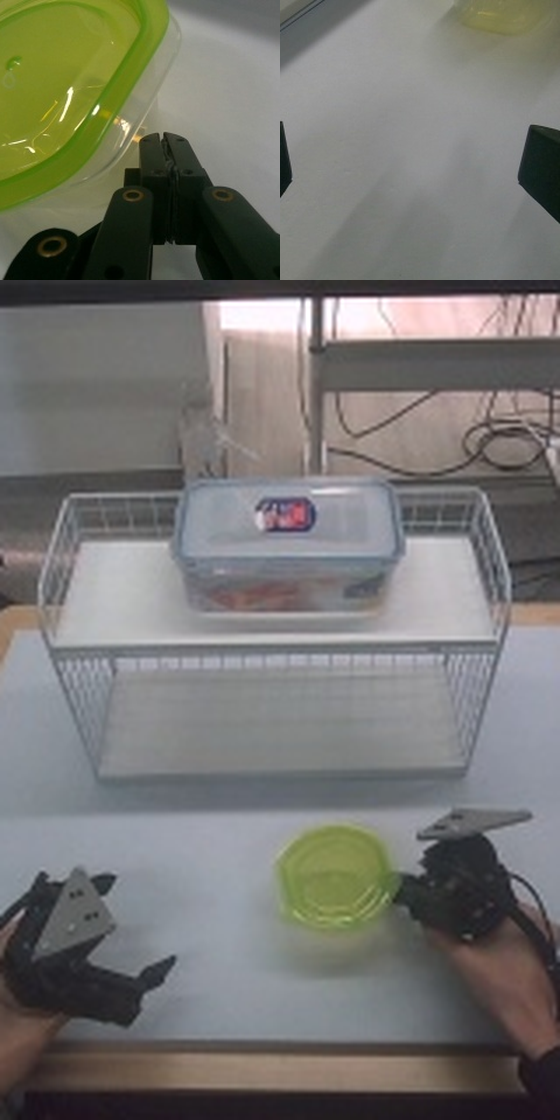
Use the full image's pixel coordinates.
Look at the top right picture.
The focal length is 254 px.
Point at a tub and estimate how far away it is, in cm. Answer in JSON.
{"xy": [504, 14], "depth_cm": 20.8}
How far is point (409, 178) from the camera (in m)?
0.14
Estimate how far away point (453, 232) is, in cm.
12.6
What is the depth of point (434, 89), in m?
0.17
